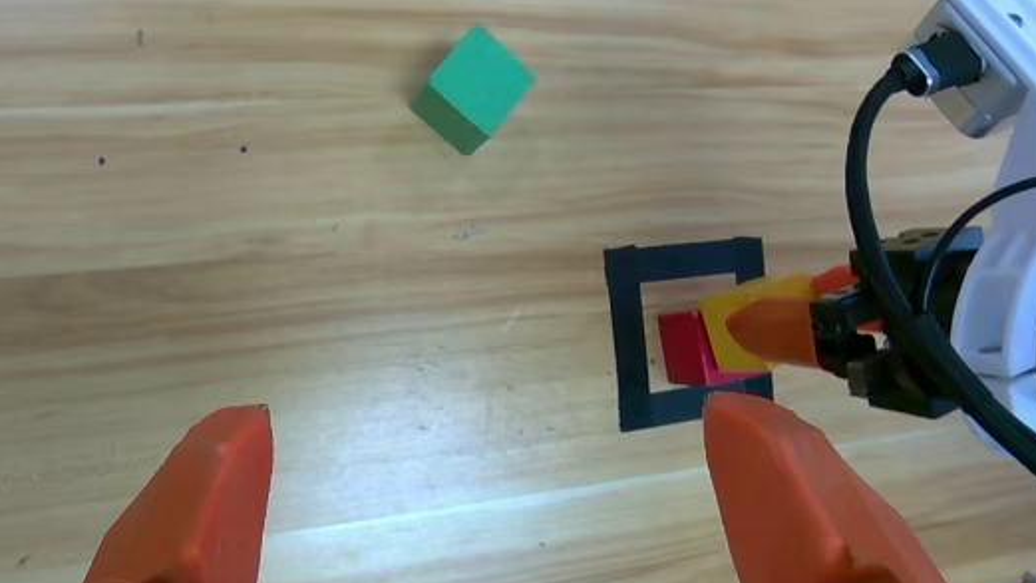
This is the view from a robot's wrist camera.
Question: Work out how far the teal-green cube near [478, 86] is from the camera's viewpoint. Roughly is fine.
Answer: The camera is 0.37 meters from the teal-green cube near [478, 86].

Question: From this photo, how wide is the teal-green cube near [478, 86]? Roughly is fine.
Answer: I'd say 0.05 meters.

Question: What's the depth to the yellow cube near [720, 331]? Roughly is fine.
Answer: Somewhere near 0.40 meters.

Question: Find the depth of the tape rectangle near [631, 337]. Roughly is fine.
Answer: Approximately 0.44 meters.

